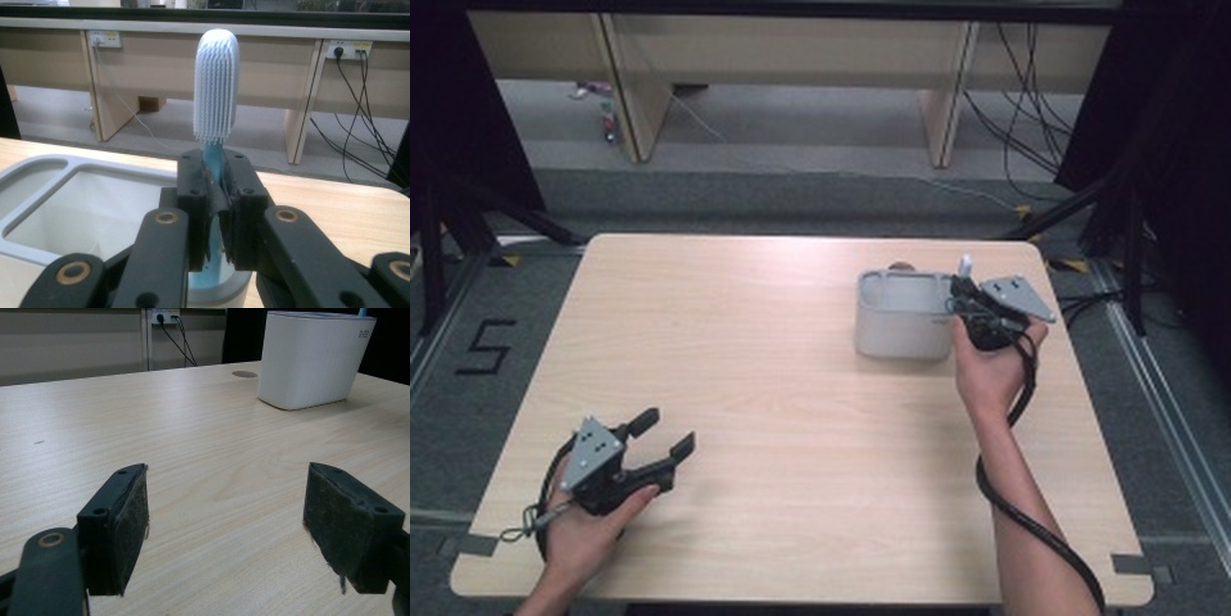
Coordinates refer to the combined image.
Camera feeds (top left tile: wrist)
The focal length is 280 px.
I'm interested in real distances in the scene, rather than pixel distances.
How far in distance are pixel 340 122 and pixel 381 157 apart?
386mm

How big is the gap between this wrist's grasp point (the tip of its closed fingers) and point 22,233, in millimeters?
100

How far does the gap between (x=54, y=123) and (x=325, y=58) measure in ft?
5.79

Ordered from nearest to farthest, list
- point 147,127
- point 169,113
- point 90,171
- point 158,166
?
point 90,171, point 158,166, point 147,127, point 169,113

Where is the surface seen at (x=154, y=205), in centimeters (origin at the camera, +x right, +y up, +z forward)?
(-3.2, -3.3, 17.5)

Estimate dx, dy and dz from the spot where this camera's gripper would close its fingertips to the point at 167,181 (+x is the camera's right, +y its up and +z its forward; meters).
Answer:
(-0.023, -0.010, 0.054)

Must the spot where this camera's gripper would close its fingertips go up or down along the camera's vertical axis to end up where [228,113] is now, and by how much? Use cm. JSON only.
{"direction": "up", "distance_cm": 2.0}

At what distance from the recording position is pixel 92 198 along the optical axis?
0.18 m

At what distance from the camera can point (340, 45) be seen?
1254 millimetres

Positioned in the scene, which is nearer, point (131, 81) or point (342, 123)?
point (131, 81)

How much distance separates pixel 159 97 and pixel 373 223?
136.8cm

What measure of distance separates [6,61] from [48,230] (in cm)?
189.6

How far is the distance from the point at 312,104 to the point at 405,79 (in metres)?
0.38

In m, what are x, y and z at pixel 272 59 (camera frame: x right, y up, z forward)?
(0.316, 0.446, 1.344)

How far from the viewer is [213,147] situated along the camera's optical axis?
99mm

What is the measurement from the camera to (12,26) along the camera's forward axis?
145.6 centimetres

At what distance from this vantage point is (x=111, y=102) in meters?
1.69

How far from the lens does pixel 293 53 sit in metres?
1.31

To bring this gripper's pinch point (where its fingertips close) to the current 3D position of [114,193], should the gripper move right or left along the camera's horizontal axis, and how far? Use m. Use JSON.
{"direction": "left", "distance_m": 0.060}

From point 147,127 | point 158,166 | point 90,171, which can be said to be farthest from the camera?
point 147,127

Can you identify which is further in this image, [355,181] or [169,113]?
[169,113]

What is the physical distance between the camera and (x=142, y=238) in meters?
0.06

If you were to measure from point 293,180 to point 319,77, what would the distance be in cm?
113.0

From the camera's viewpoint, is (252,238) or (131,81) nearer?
(252,238)

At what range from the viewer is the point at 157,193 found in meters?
0.17

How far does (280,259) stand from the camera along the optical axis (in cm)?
6.2

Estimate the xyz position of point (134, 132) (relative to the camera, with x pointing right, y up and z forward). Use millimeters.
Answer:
(-482, 143, 1854)
